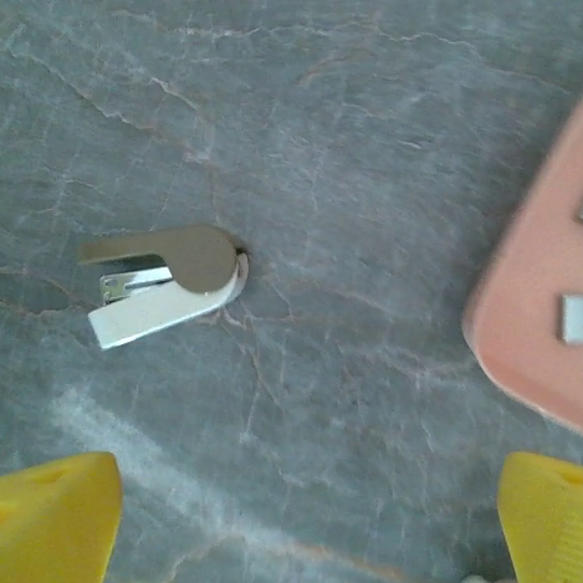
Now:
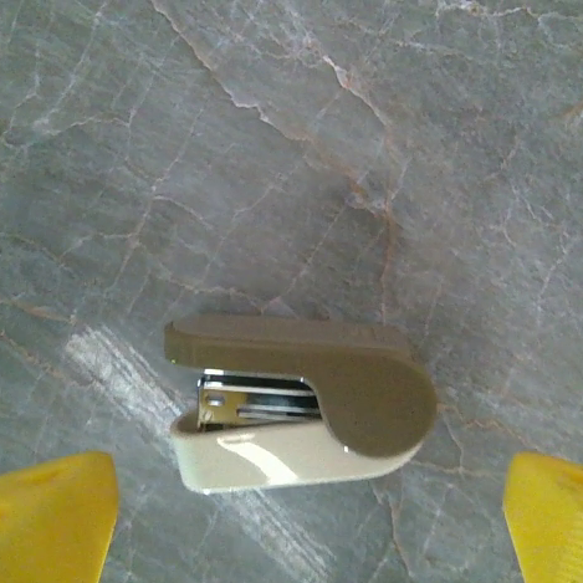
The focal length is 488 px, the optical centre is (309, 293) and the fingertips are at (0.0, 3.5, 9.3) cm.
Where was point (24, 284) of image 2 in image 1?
out of view
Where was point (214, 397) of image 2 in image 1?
[110, 281]
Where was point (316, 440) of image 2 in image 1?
[172, 293]
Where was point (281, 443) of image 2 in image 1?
[152, 299]
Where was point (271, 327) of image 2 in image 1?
[143, 238]
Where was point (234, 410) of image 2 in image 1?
[123, 287]
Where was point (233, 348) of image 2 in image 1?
[113, 244]
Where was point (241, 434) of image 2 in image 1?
[129, 301]
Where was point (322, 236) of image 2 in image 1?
[171, 183]
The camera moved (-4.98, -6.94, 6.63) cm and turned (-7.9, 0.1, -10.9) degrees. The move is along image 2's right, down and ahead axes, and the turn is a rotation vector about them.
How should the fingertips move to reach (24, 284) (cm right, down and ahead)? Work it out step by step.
Match in image 1: out of view, so can't triangulate
Depth by eye ≈ 13.9 cm
Right of the camera = (x − centre x) × depth ÷ focal length = (24 − 309) × 13.9 ÷ 488 = -8.1 cm
Down from the camera = (y − centre y) × depth ÷ focal length = (284 − 293) × 13.9 ÷ 488 = -0.3 cm
Offset = (right, down, depth) − fingertips = (-8.1, -0.3, 13.9) − (0.0, 3.5, 9.3) = (-8.1, -3.8, 4.6) cm
If I closed now, would that point be between the fingertips? no
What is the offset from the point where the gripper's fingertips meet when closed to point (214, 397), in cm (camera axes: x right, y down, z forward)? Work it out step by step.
Match in image 1: (110, 281)
Lens distortion: small
Without the rotation = (110, 281) rotated by (7.9, -0.1, 10.9) degrees = (118, 175)
Shift in y = 175 − 397 = -222 px
Pixels from centre = 175 − 293 = -118 px
Depth = (focal length × move down − pixels from centre × move ahead) ÷ shift = (488 × (-6.94) − (-118) × 6.63) ÷ (-222) = (-3386.72 − (-782.34)) ÷ (-222) = -2604.38 ÷ (-222) = 11.7 cm
Right of the camera = (x − centre x) × depth ÷ focal length = (214 − 309) × 11.7 ÷ 488 = -2.3 cm
Down from the camera = (y − centre y) × depth ÷ focal length = (397 − 293) × 11.7 ÷ 488 = 2.5 cm
Offset = (right, down, depth) − fingertips = (-2.3, 2.5, 11.7) − (0.0, 3.5, 9.3) = (-2.3, -1.0, 2.4) cm
If I closed now, would that point be between the fingertips? no
